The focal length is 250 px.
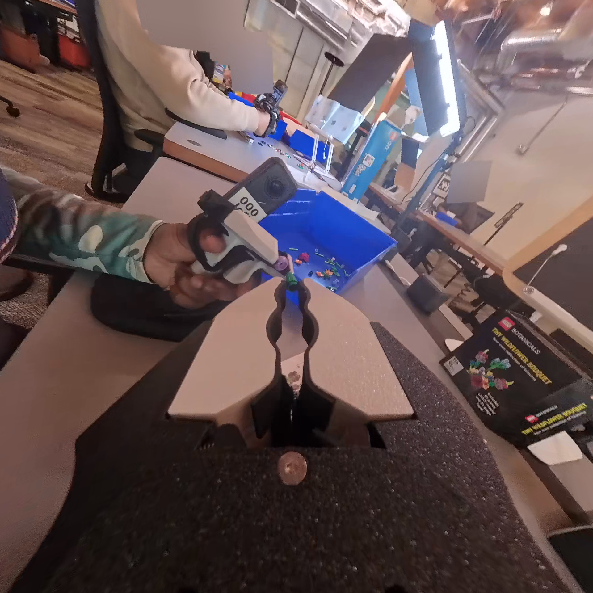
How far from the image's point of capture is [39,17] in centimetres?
289.4

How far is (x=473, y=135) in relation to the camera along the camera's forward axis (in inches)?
189.42

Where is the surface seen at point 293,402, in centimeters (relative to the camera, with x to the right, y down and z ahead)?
(-0.3, 10.0, 23.5)

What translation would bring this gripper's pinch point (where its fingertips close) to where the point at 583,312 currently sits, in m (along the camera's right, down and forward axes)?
(0.427, 0.031, 0.223)

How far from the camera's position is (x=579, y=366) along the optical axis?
31.1cm

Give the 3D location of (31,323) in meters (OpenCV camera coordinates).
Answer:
(-0.916, 0.092, 0.861)

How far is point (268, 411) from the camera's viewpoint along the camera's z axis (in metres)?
0.073

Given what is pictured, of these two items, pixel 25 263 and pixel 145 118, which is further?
pixel 145 118

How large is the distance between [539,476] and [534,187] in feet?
17.315

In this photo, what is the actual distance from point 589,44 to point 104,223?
4.454 meters

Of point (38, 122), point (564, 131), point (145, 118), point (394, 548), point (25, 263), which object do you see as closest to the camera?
point (394, 548)

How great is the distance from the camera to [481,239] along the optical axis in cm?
414.2

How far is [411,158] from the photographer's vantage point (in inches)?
98.30

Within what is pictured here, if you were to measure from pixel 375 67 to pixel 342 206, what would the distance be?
955 mm

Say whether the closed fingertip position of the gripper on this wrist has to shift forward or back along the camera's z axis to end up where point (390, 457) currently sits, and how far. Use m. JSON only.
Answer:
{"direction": "back", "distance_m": 0.093}

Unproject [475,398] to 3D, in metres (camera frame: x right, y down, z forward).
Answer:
(0.271, 0.155, 0.377)

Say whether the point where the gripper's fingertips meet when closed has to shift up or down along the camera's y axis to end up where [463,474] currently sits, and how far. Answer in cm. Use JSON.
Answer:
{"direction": "down", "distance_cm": 4.6}

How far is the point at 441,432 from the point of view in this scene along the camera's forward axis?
60mm

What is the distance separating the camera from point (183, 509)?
0.145 ft

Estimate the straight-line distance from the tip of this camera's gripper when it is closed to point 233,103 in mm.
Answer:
926

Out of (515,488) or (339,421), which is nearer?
(339,421)

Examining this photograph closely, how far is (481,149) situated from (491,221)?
164.2 centimetres

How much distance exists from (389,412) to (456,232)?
2509mm

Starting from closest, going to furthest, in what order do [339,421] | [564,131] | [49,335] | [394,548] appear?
[394,548] < [339,421] < [49,335] < [564,131]

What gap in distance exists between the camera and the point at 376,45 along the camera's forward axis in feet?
3.576

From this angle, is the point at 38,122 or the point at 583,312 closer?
the point at 583,312

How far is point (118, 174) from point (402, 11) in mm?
4763
